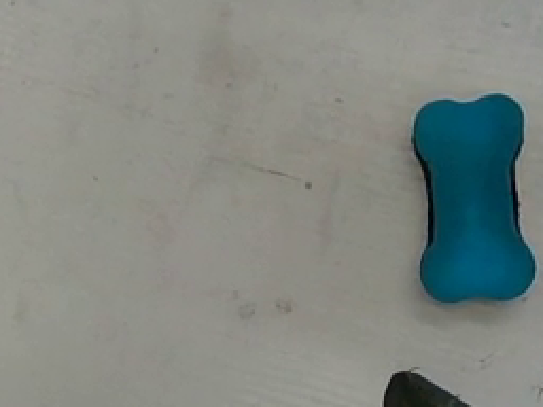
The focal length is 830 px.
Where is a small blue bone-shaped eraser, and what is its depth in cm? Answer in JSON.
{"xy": [465, 143], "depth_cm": 28.8}
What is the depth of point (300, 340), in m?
0.33
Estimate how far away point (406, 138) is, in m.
0.32
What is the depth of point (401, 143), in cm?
31.7
